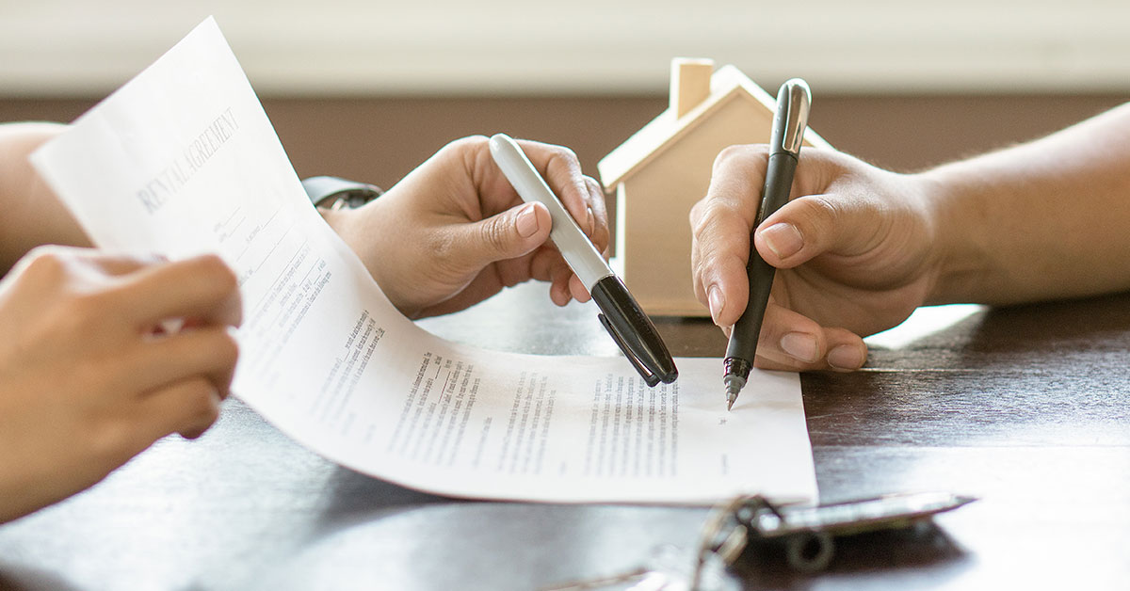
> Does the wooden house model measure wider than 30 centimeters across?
No
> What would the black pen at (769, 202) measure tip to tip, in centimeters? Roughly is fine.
14
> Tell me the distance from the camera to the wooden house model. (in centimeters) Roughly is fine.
69
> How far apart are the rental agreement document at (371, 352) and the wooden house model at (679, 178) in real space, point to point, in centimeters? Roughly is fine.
19
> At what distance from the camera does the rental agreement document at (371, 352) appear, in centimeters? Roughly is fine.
57
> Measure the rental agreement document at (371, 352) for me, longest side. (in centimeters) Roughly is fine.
29
